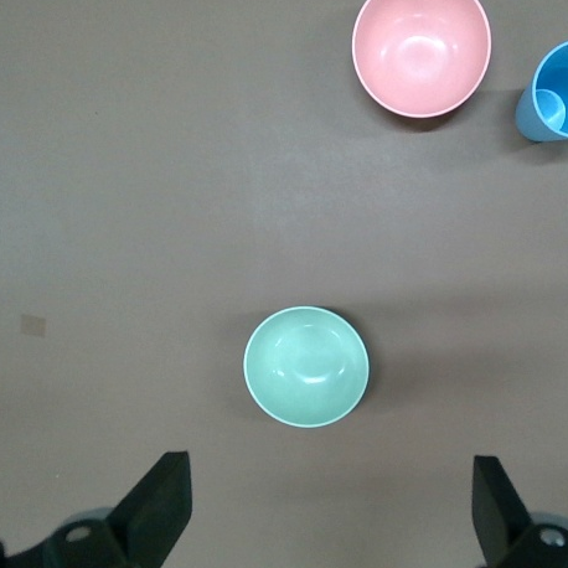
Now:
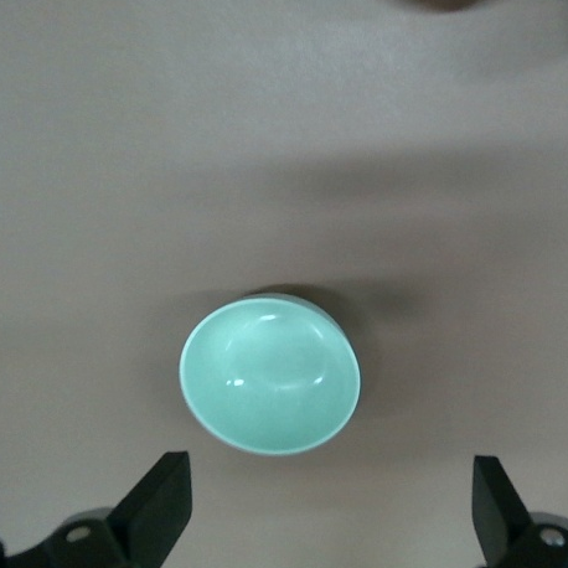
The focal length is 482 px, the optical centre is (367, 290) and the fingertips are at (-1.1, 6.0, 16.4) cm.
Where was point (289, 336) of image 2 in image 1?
[319, 340]
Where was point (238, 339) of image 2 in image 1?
[284, 339]
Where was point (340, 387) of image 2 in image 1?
[354, 379]
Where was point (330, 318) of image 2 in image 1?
[350, 326]
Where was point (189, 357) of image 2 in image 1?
[251, 349]
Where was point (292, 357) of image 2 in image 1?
[320, 356]
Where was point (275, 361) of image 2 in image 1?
[309, 358]
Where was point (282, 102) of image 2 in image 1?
[320, 185]
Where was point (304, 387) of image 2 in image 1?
[327, 379]
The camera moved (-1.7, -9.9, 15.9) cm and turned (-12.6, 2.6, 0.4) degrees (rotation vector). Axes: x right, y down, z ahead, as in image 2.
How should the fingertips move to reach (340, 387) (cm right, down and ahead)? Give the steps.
In image 1: (354, 379)
Lens distortion: small
With the camera's turn undone = (354, 379) rotated by (12.6, -2.6, -0.4) degrees = (333, 272)
Shift in y = 272 − 387 = -115 px
Pixels from centre = 272 − 290 = -18 px
Depth = (focal length × move down − pixels from centre × move ahead) ÷ shift = (482 × (-9.9) − (-18) × 15.9) ÷ (-115) = (-4771.8 − (-286.2)) ÷ (-115) = -4485.6 ÷ (-115) = 39.0 cm
Right of the camera = (x − centre x) × depth ÷ focal length = (340 − 367) × 39.0 ÷ 482 = -2.2 cm
Down from the camera = (y − centre y) × depth ÷ focal length = (387 − 290) × 39.0 ÷ 482 = 7.8 cm
Offset = (right, down, depth) − fingertips = (-2.2, 7.8, 39.0) − (-1.1, 6.0, 16.4) = (-1.1, 1.8, 22.6) cm
Would closing now pinch that exact spot? no
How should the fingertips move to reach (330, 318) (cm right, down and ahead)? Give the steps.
In image 1: (350, 326)
Lens distortion: small
With the camera's turn undone = (350, 326) rotated by (12.6, -2.6, -0.4) degrees = (328, 220)
Shift in y = 220 − 318 = -98 px
Pixels from centre = 220 − 290 = -70 px
Depth = (focal length × move down − pixels from centre × move ahead) ÷ shift = (482 × (-9.9) − (-70) × 15.9) ÷ (-98) = (-4771.8 − (-1113)) ÷ (-98) = -3658.8 ÷ (-98) = 37.3 cm
Right of the camera = (x − centre x) × depth ÷ focal length = (330 − 367) × 37.3 ÷ 482 = -2.9 cm
Down from the camera = (y − centre y) × depth ÷ focal length = (318 − 290) × 37.3 ÷ 482 = 2.2 cm
Offset = (right, down, depth) − fingertips = (-2.9, 2.2, 37.3) − (-1.1, 6.0, 16.4) = (-1.8, -3.8, 20.9) cm
Would closing now pinch that exact spot? no
